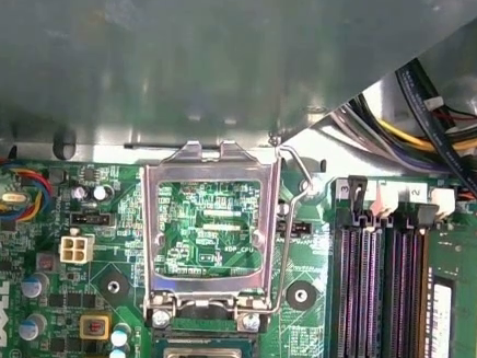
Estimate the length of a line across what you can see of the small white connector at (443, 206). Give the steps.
Real size ≈ 1.1 cm
Edge pixels: (443, 188), (443, 218)
Size in the image = 218 - 188 = 30 px
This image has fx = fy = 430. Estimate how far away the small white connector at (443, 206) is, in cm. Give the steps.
Depth = focal length * real size / size in the image = 430 * 1.1 / 30 = 15.8 cm
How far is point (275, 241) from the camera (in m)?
0.171
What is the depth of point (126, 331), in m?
0.169
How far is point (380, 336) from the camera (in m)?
0.168
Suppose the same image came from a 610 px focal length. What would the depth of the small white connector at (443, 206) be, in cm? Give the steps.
Depth = focal length * real size / size in the image = 610 * 1.1 / 30 = 22.4 cm
